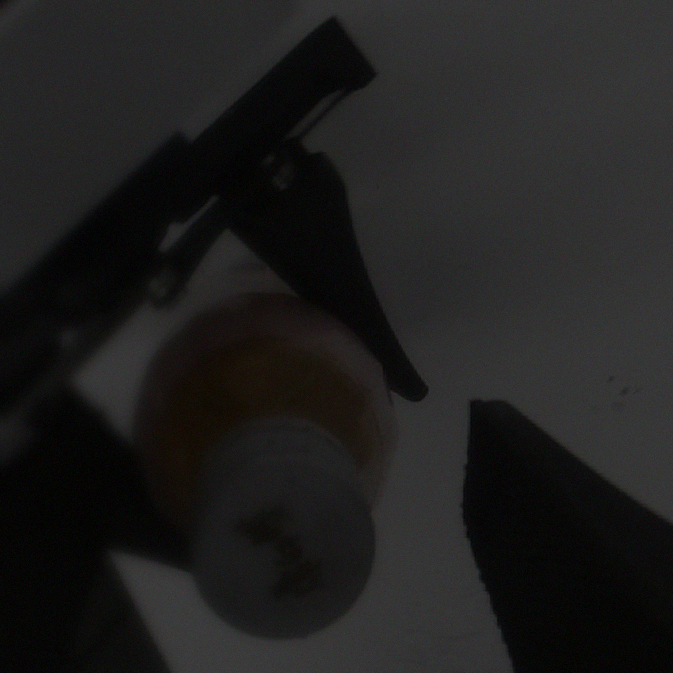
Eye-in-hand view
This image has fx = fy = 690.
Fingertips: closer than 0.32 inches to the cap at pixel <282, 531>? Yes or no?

no

